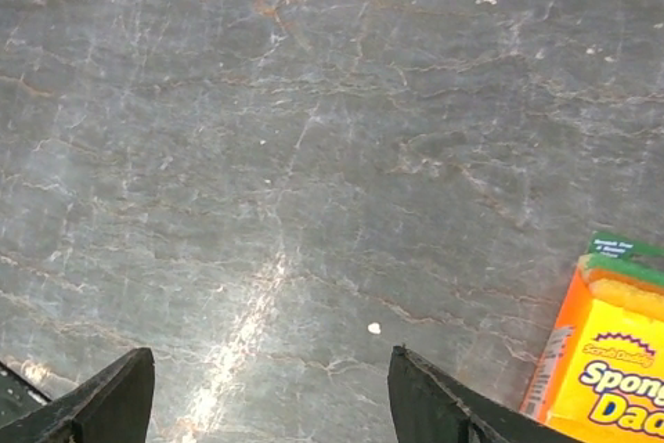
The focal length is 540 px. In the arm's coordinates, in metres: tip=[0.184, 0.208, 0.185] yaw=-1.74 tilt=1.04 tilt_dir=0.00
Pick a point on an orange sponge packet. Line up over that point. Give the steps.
Orange sponge packet: pixel (628, 375)
Spot straight below the gripper: (354, 365)
Error right in the image ≈ 0.120 m
Error up in the image ≈ -0.006 m
Image right, in the arm's axes = (cos(yaw), sin(yaw)) = (cos(-1.74), sin(-1.74)) = (-0.168, -0.986)
Image up, in the arm's axes = (-sin(yaw), cos(yaw)) = (0.986, -0.168)
Move = error right * image right + error up * image up = 0.120 * (-0.168, -0.986) + (-0.006) * (0.986, -0.168) = (-0.026, -0.117) m
New position = tip + move = (0.184, 0.208) + (-0.026, -0.117) = (0.158, 0.091) m
Length of the move = sqrt((-0.026)^2 + (-0.117)^2) = 0.120 m
Lined up to begin with (within 0.02 m)? 0.120 >= 0.02, so no
